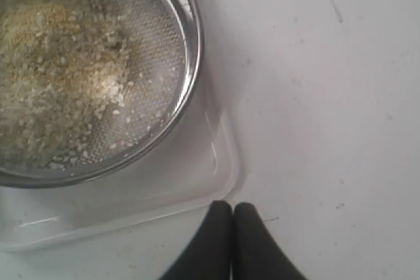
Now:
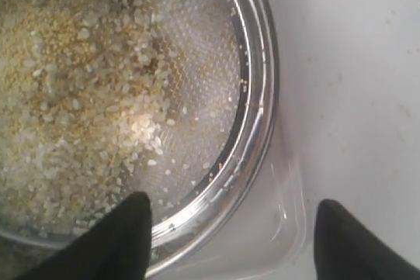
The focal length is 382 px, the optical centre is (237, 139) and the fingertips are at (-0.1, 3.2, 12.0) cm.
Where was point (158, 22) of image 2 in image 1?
[122, 20]
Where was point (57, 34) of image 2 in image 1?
[55, 15]
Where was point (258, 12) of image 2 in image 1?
[191, 15]
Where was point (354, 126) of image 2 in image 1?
[262, 93]
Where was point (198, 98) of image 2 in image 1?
[150, 69]
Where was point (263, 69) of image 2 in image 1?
[195, 50]
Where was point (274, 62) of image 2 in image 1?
[200, 40]
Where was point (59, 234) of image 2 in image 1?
[37, 168]
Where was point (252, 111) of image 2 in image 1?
[189, 77]
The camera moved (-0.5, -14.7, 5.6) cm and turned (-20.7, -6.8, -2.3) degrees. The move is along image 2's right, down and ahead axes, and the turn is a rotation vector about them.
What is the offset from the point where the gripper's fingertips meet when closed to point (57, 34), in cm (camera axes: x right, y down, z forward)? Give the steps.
Same point in image 1: (55, 15)
Lens distortion: small
Corrected for the turn = (55, 15) rotated by (20.7, 6.8, 2.3) degrees = (85, -162)
Parallax in y = -162 - 34 = -196 px
Pixels from centre = -162 - 139 = -301 px
Depth = (focal length · move down - pixels from centre · move ahead) / parallax = (382 · (-14.7) - (-301) · 5.6) / (-196) = (-5615.4 - (-1685.6)) / (-196) = -3929.8 / (-196) = 20.1 cm
Right of the camera ≈ -9.3 cm
Down from the camera ≈ -5.5 cm
From the fingertips = (right, down, depth) - fingertips = (-9.3, -5.5, 20.1) - (-0.1, 3.2, 12.0) = (-9.2, -8.7, 8.1) cm
Is that point where the fingertips would close? no
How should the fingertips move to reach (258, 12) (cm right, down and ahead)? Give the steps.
Same point in image 1: (191, 15)
Lens distortion: small
Corrected for the turn = (191, 15) rotated by (20.7, 6.8, 2.3) degrees = (241, -166)
Parallax in y = -166 - 12 = -178 px
Pixels from centre = -166 - 139 = -305 px
Depth = (focal length · move down - pixels from centre · move ahead) / parallax = (382 · (-14.7) - (-305) · 5.6) / (-178) = (-5615.4 - (-1708)) / (-178) = -3907.4 / (-178) = 22.0 cm
Right of the camera = (x - centre x) · depth / focal length = (258 - 237) · 22.0 / 382 = 1.2 cm
Down from the camera = (y - centre y) · depth / focal length = (12 - 139) · 22.0 / 382 = -7.3 cm
From the fingertips = (right, down, depth) - fingertips = (1.2, -7.3, 22.0) - (-0.1, 3.2, 12.0) = (1.3, -10.5, 10.0) cm
Is that point where the fingertips would close? no
